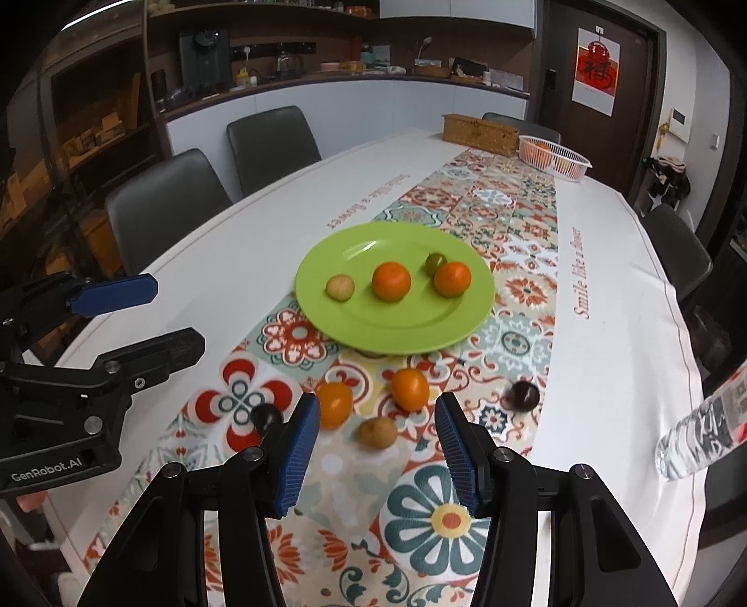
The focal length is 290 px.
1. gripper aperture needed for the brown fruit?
~2.9 cm.
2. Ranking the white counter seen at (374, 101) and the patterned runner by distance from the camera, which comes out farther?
The white counter.
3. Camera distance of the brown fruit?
~19.3 cm.
